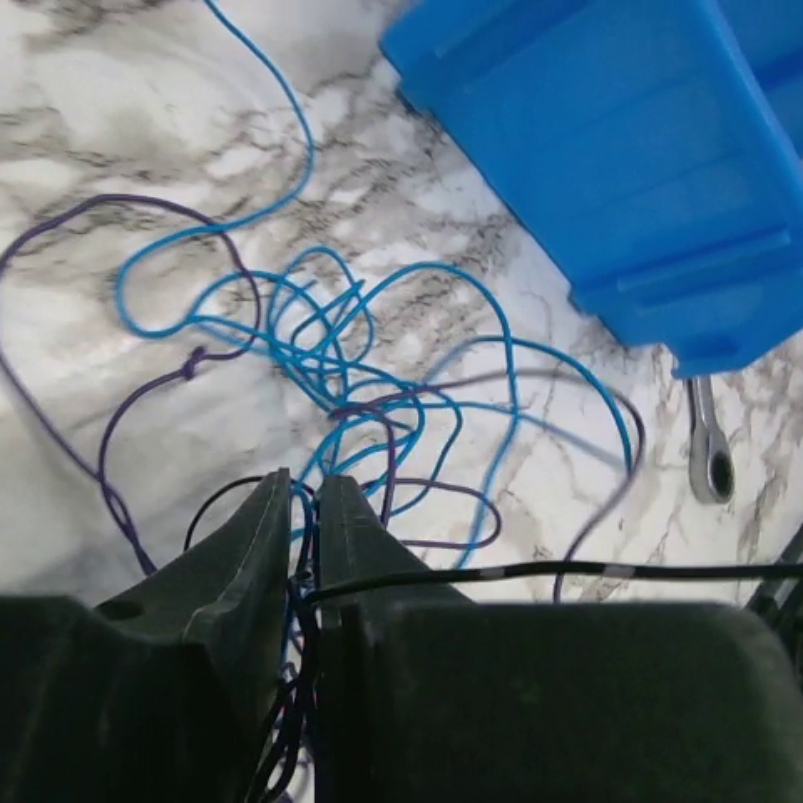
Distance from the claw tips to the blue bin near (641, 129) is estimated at 20cm.
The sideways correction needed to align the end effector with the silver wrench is 23cm right.
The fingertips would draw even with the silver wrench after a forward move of 14cm.
